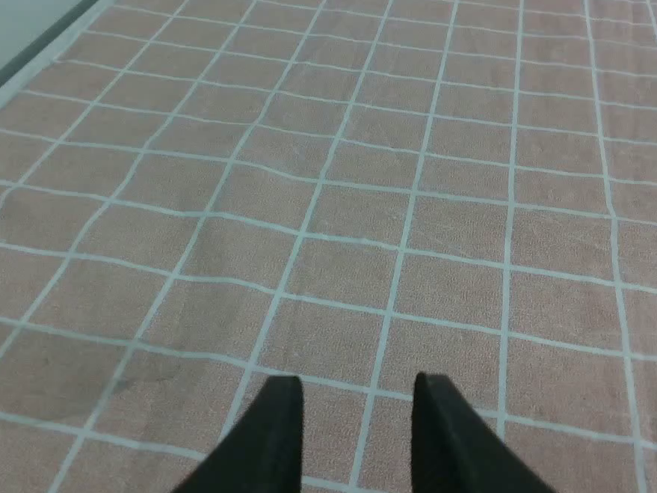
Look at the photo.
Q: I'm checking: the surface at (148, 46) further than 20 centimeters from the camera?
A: yes
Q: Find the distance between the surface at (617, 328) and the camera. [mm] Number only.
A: 275
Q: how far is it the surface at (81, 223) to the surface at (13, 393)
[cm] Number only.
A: 9.1
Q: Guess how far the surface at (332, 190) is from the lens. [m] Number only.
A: 0.331
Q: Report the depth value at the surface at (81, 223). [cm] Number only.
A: 30.8
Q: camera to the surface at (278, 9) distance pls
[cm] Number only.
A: 47.2
